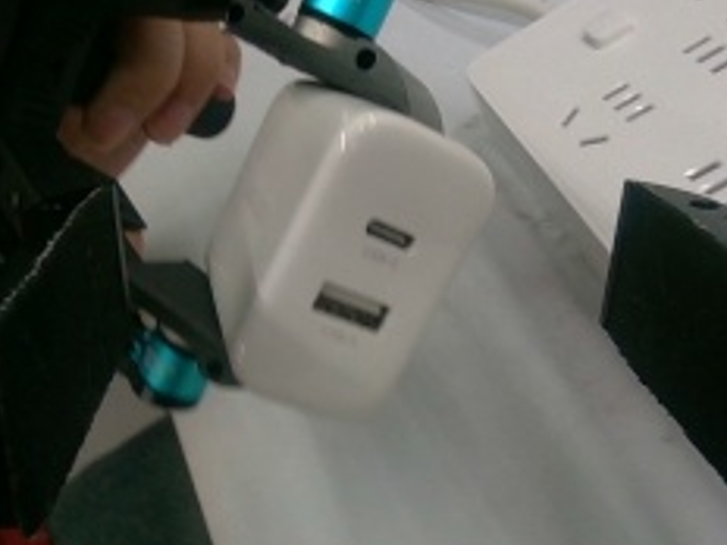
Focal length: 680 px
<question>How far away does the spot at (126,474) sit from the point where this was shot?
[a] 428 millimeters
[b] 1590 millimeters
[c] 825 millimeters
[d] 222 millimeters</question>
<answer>a</answer>
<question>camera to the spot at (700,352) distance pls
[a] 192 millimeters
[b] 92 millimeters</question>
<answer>b</answer>
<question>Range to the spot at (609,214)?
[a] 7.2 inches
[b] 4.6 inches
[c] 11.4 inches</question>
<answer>a</answer>
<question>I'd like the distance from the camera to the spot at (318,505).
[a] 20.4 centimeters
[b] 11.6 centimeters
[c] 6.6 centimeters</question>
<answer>a</answer>
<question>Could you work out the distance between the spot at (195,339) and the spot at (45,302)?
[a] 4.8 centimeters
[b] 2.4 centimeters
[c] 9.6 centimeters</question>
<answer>a</answer>
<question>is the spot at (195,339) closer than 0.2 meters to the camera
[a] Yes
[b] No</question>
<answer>a</answer>
